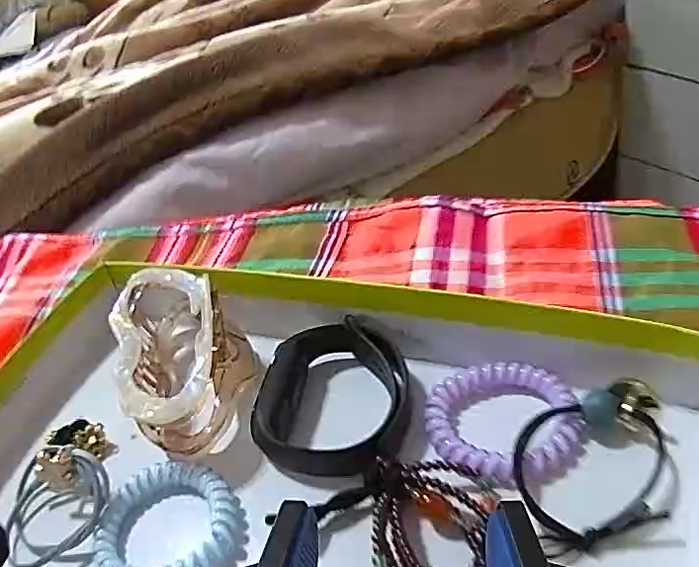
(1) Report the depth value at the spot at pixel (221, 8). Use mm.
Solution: The spot at pixel (221, 8) is at a depth of 997 millimetres.
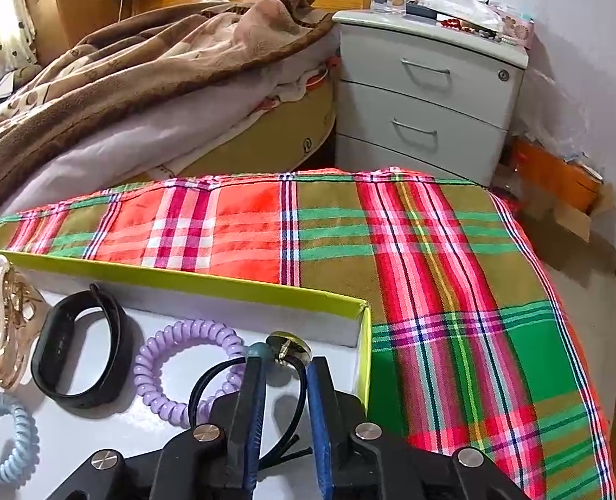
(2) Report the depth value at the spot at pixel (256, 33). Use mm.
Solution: The spot at pixel (256, 33) is at a depth of 582 millimetres.
